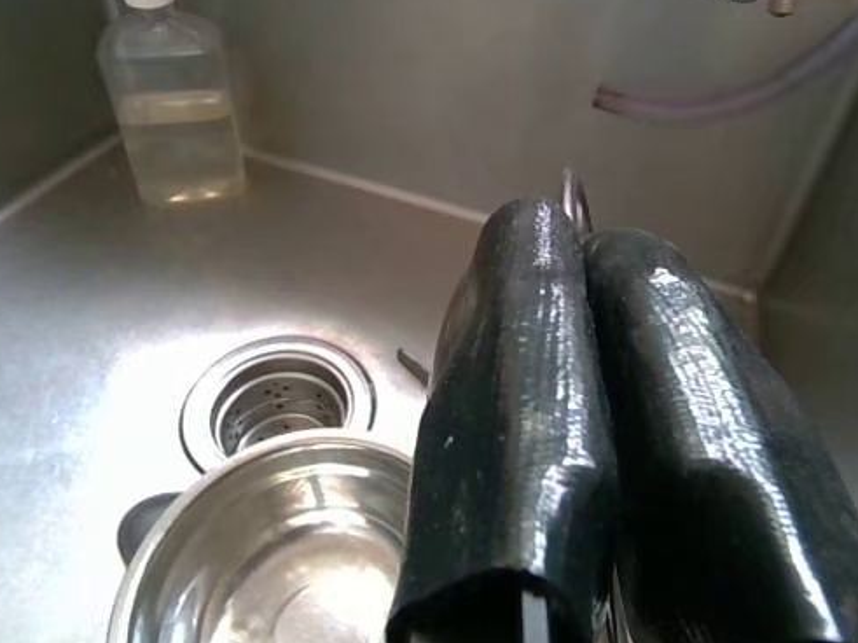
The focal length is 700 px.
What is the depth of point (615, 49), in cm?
43.1
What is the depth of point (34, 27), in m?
0.48
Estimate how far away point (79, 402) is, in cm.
39.8
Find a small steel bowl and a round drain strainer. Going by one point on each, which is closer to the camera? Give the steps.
Small steel bowl: at (273, 563), depth ≈ 33.1 cm
Round drain strainer: at (273, 388), depth ≈ 43.0 cm
Comparison: 33.1 < 43.0
Closer: small steel bowl
